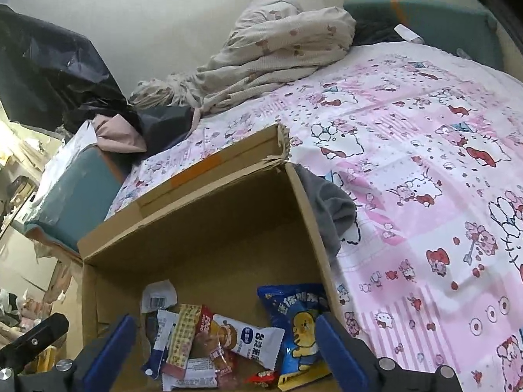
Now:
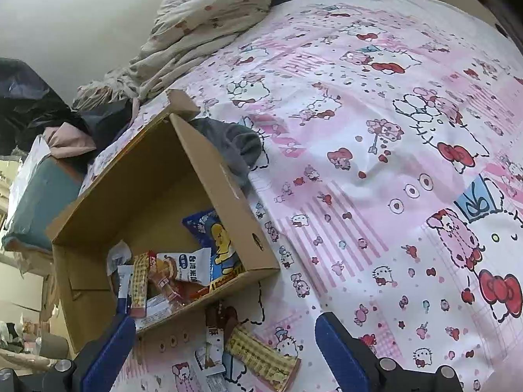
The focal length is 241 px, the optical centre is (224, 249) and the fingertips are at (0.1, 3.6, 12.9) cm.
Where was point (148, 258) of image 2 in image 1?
[199, 314]
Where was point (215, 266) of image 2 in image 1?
[291, 358]
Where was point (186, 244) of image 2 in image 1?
[253, 314]
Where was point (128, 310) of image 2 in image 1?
[162, 364]
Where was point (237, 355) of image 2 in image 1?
out of view
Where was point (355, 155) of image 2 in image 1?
[451, 261]
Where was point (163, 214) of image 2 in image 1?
[230, 269]
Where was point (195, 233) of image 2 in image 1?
[270, 308]
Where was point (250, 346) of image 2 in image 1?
out of view
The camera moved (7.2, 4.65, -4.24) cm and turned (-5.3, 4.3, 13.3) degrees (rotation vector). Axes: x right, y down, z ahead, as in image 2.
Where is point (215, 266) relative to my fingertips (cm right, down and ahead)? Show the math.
In image 1: (291, 358)
Lens distortion: too large to triangulate
Estimated depth: about 24.2 cm
Right of the camera = (x - centre x) * depth / focal length = (215 - 224) * 24.2 / 241 = -0.9 cm
Down from the camera = (y - centre y) * depth / focal length = (266 - 249) * 24.2 / 241 = 1.7 cm
From the fingertips = (right, down, depth) - fingertips = (-0.9, 1.7, 24.2) - (0.1, 3.6, 12.9) = (-1.0, -1.9, 11.3) cm
Is that point where the fingertips would close? no
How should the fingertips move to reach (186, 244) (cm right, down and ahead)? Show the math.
In image 1: (253, 314)
Lens distortion: small
Corrected for the turn = (253, 314) rotated by (5.3, -4.3, -13.3) degrees = (246, 284)
Shift in x = 246 - 186 = 60 px
Pixels from centre = 246 - 224 = 22 px
Depth = (focal length * move right - pixels from centre * move ahead) / shift = (241 * 7.2 - 22 * (-4.24)) / 60 = (1735.2 - (-93.28)) / 60 = 1828.48 / 60 = 30.5 cm
Right of the camera = (x - centre x) * depth / focal length = (186 - 224) * 30.5 / 241 = -4.8 cm
Down from the camera = (y - centre y) * depth / focal length = (244 - 249) * 30.5 / 241 = -0.6 cm
From the fingertips = (right, down, depth) - fingertips = (-4.8, -0.6, 30.5) - (0.1, 3.6, 12.9) = (-4.9, -4.2, 17.6) cm
Is that point where the fingertips would close? no
